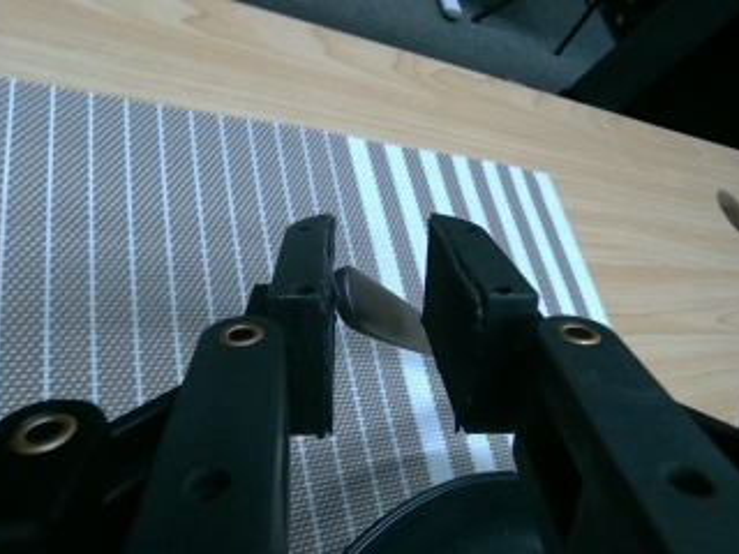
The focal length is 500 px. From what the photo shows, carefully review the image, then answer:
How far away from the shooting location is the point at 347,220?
0.228 meters

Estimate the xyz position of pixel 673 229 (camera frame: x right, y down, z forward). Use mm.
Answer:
(228, -36, 384)

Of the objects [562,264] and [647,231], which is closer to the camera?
[562,264]

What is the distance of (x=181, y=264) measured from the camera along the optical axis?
18.0 centimetres

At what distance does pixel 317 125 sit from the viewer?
24.5 cm

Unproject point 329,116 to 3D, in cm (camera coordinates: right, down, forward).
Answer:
(-2.1, -8.1, 25.2)

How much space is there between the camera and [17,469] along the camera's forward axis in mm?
53

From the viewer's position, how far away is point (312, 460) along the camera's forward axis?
0.173 metres

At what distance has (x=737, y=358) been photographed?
349 mm

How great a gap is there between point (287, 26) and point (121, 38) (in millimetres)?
90

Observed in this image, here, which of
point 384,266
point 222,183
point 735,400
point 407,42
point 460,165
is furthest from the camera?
point 407,42

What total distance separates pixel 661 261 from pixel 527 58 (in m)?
1.723

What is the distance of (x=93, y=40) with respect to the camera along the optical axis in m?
0.203

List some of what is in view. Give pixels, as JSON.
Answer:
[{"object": "handle", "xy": [382, 315]}]

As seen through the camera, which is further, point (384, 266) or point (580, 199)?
point (580, 199)

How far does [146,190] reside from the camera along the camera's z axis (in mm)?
186

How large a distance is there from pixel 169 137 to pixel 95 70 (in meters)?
0.040

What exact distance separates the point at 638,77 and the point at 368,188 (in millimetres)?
1492
